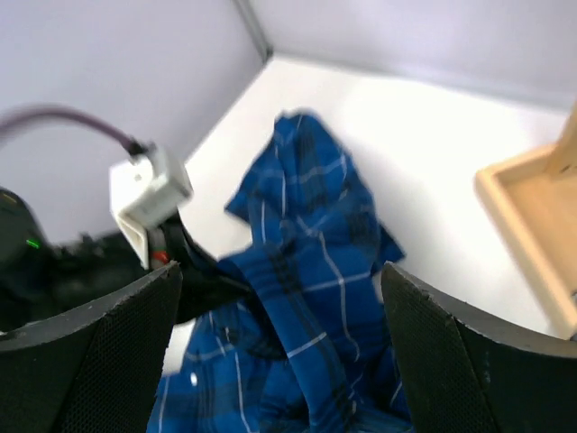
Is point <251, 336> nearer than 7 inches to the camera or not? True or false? false
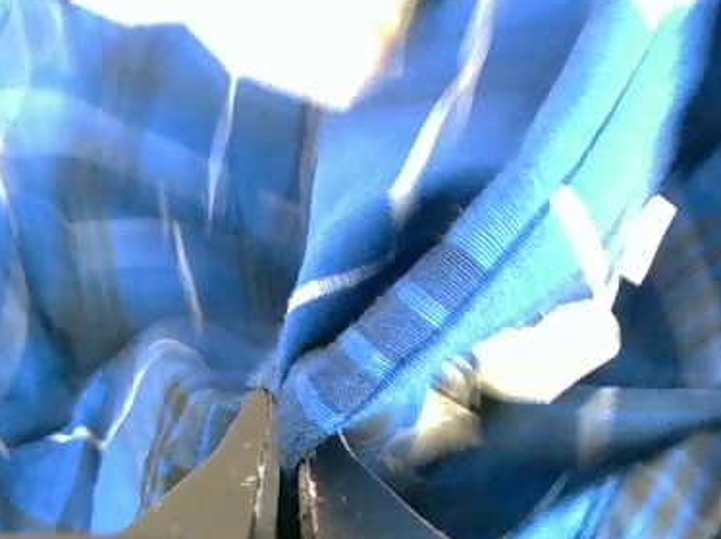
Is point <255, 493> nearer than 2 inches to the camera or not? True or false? false
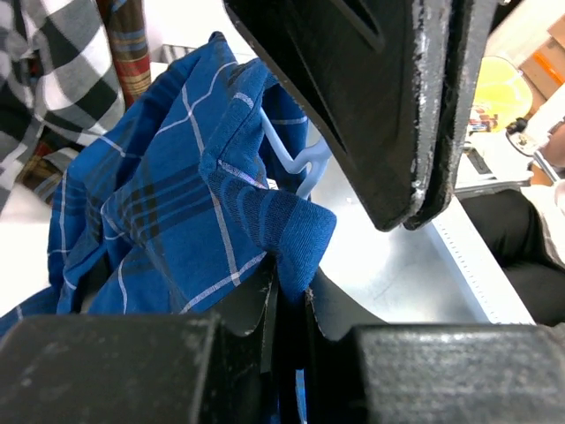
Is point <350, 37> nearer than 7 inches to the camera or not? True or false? true
